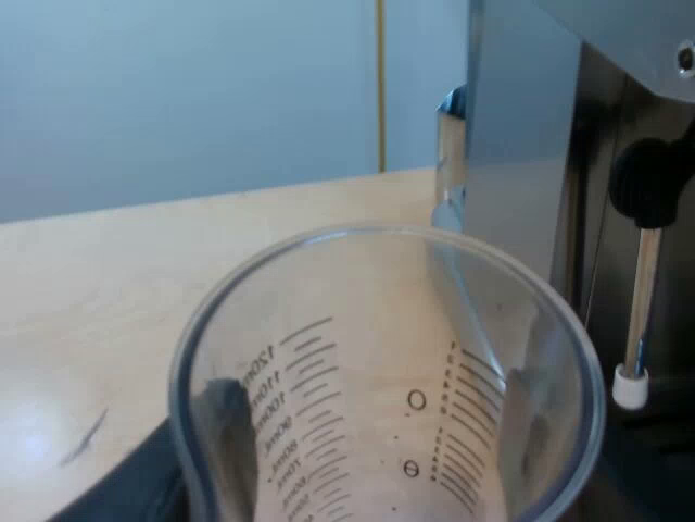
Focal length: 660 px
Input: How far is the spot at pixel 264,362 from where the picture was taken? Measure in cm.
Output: 10.7 centimetres.
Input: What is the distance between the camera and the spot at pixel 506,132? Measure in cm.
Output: 28.5 centimetres.
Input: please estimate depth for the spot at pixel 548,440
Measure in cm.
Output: 9.2 centimetres.
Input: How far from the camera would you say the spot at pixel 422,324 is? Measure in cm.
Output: 11.1 centimetres.
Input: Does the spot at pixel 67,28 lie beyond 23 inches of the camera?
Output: Yes.
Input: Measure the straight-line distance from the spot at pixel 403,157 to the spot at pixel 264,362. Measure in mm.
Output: 998 millimetres.
